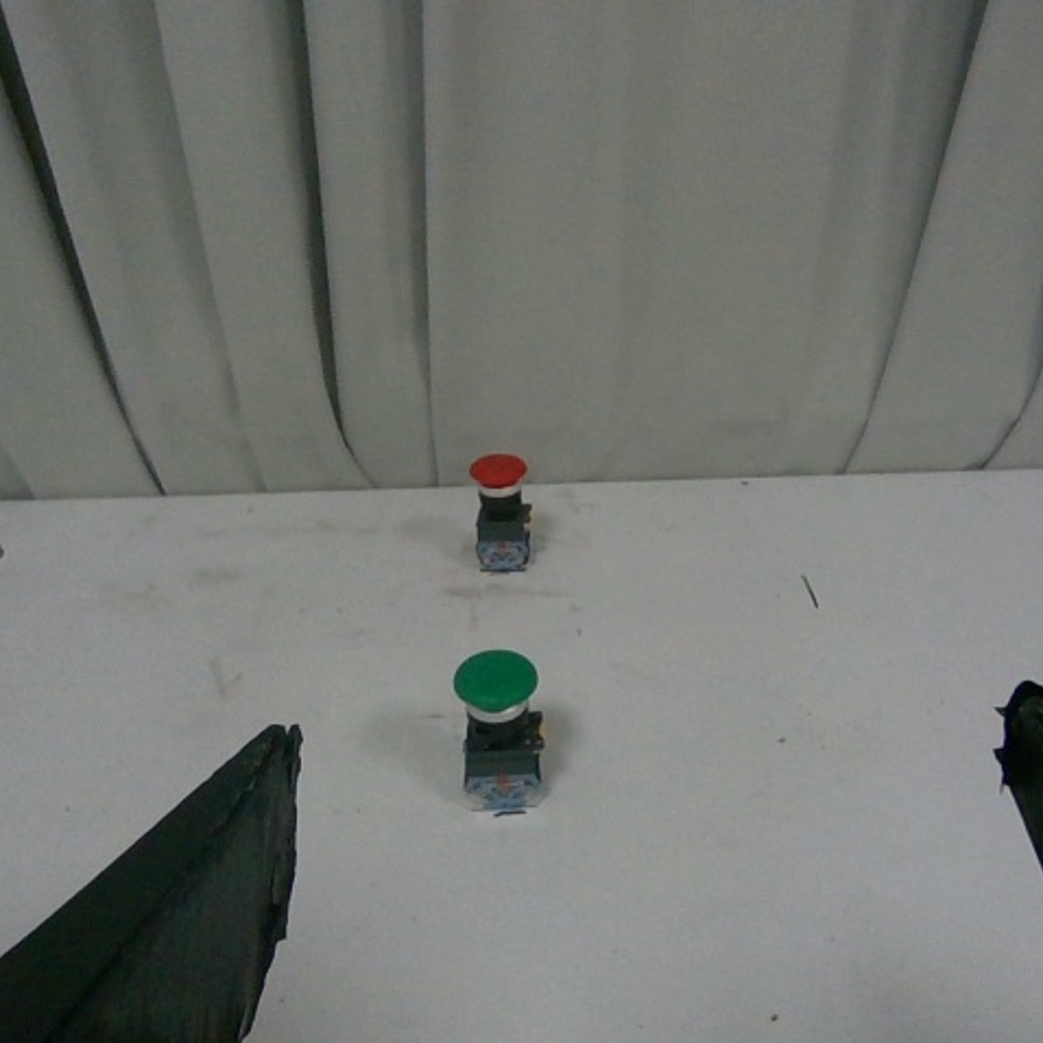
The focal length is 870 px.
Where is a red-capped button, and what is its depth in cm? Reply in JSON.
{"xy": [494, 470], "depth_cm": 57.8}
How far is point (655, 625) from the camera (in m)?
0.551
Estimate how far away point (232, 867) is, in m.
0.082
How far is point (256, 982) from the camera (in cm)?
8.8
